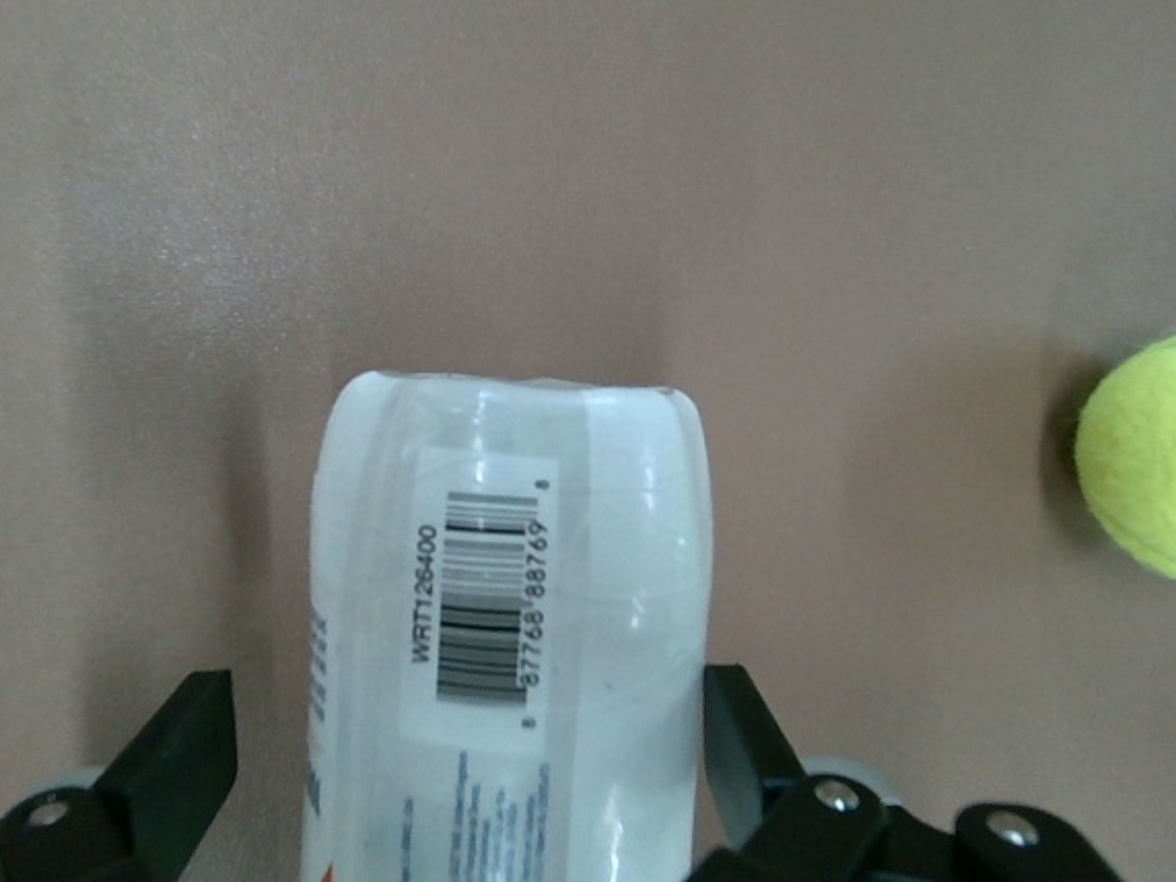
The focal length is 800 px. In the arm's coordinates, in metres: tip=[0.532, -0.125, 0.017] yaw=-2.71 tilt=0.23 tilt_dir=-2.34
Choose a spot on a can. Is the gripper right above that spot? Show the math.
Can: at (511, 615)
Spot straight below the gripper: (469, 680)
Error right in the image ≈ 0.000 m
Error up in the image ≈ 0.028 m
Image right, in the arm's axes = (cos(yaw), sin(yaw)) = (cos(-2.71), sin(-2.71)) = (-0.908, -0.418)
Image up, in the arm's axes = (-sin(yaw), cos(yaw)) = (0.418, -0.908)
Move = error right · image right + error up · image up = 0.000 · (-0.908, -0.418) + 0.028 · (0.418, -0.908) = (0.012, -0.025) m
Goal = tip + move = (0.532, -0.125) + (0.012, -0.025) = (0.544, -0.150) m
Length of the move = √(0.012² + (-0.025)²) = 0.028 m
Lined up (within 0.02 m)? 0.028 ≥ 0.02, so no
